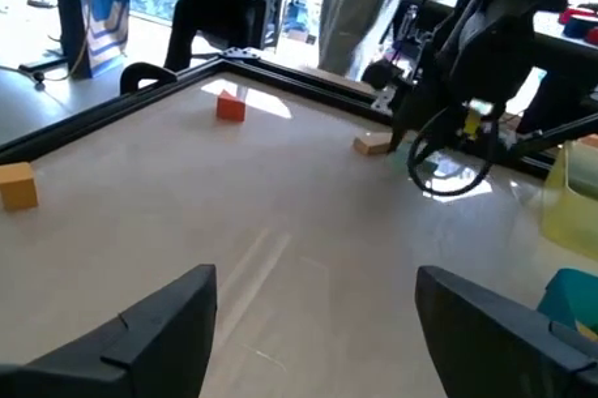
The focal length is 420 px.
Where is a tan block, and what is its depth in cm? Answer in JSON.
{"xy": [372, 144], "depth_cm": 60.8}
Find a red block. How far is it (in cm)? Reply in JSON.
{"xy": [230, 105], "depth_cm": 61.0}
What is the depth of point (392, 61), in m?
0.514
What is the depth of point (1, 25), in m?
3.207
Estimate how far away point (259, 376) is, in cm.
30.3
